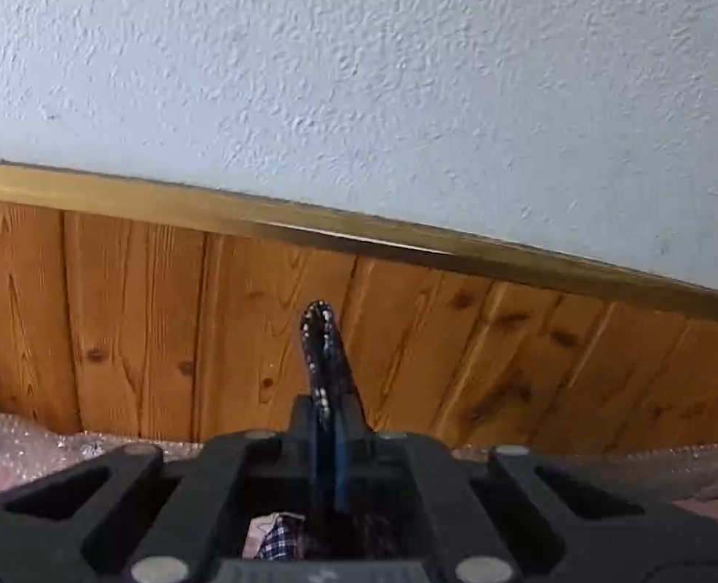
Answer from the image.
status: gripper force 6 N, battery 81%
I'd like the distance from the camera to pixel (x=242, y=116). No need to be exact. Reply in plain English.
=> From the lens, pixel (x=242, y=116) is about 259 mm away.
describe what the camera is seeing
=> A dark gripper in front of a wall with wood panelling below and textured pale plaster above, with clear plastic wrap and a bit of checked fabric near the bottom.
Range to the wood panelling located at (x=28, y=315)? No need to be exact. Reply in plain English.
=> The wood panelling located at (x=28, y=315) is at a depth of 319 mm.
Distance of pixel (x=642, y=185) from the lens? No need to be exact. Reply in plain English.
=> The camera depth at pixel (x=642, y=185) is 288 mm.
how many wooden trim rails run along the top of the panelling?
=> One
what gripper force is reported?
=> 6 N
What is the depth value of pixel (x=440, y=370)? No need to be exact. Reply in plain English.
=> The distance from the camera to pixel (x=440, y=370) is 339 mm.
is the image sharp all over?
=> No, the wall texture is fairly clear but the gripper in the foreground is soft and blurry.
